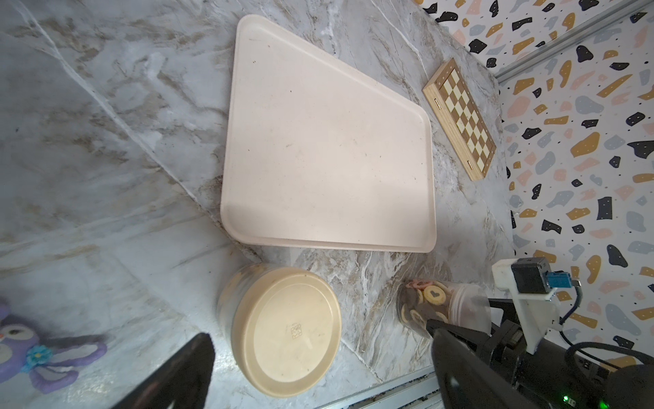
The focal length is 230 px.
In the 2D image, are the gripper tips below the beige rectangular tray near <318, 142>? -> yes
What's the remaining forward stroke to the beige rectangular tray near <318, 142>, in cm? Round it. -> 27 cm
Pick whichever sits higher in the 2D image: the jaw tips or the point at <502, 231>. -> the point at <502, 231>
